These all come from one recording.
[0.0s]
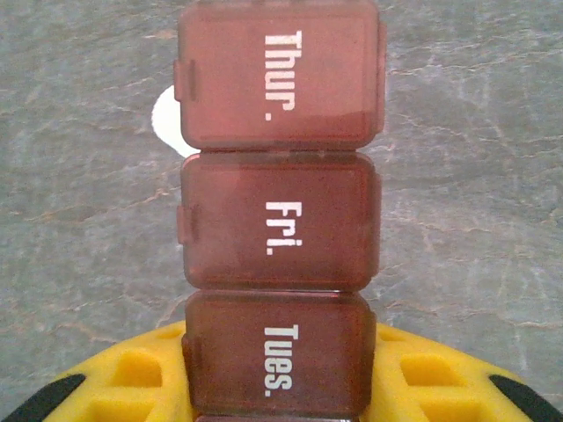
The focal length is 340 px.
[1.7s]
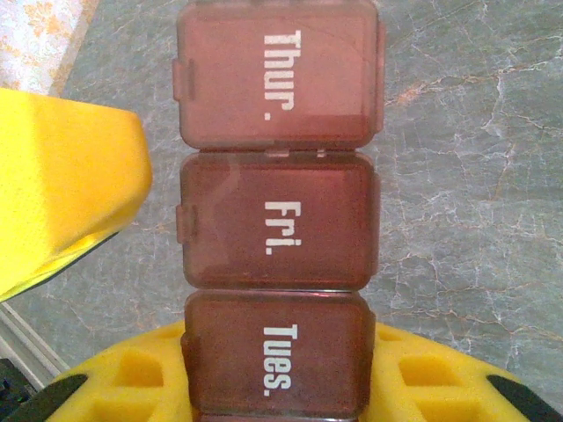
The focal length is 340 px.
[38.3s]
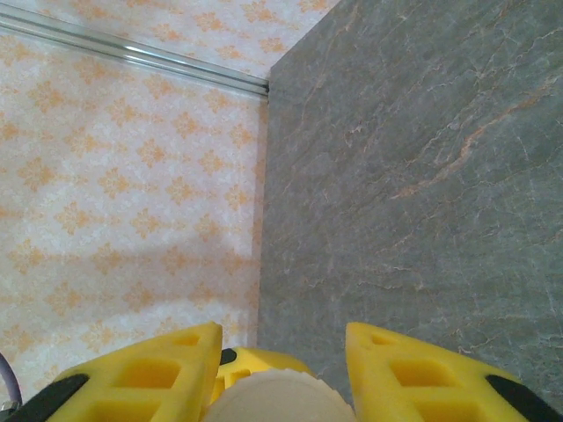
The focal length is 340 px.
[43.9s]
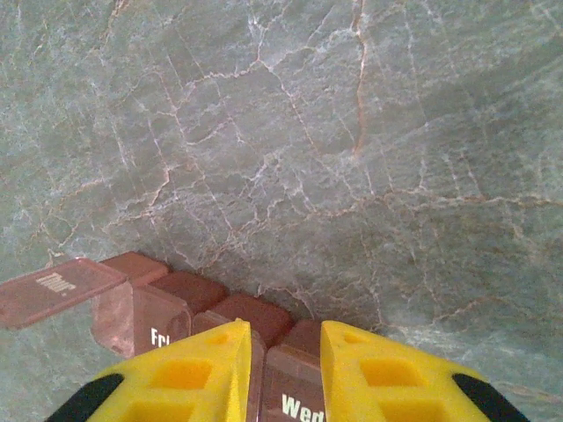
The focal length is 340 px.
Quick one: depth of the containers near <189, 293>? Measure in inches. 4.9 inches
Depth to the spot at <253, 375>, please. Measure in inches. 4.1 inches
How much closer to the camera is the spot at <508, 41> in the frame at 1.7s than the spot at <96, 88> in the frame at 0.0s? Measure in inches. 4.2 inches
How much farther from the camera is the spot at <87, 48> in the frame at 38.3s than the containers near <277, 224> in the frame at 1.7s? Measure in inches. 22.5 inches
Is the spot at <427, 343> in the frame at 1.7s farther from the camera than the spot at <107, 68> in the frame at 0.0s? no
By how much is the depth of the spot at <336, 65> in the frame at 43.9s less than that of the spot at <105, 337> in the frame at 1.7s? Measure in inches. 10.6 inches
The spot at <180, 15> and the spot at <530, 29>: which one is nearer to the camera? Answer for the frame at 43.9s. the spot at <530, 29>
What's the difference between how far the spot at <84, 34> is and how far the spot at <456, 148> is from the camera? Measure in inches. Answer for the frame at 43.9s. 2.1 inches
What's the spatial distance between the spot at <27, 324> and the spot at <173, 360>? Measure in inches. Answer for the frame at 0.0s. 12.7 inches
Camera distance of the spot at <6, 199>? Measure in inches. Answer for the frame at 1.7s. 2.4 inches
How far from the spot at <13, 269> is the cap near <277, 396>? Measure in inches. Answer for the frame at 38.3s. 26.5 inches
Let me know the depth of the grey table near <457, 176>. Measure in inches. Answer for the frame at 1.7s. 9.3 inches
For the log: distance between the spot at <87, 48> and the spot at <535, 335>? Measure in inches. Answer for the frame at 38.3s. 30.9 inches
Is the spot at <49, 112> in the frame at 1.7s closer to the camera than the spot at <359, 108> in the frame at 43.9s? yes
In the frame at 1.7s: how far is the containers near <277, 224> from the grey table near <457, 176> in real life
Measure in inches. 8.2 inches
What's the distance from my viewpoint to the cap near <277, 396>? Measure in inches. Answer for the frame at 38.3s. 3.3 inches
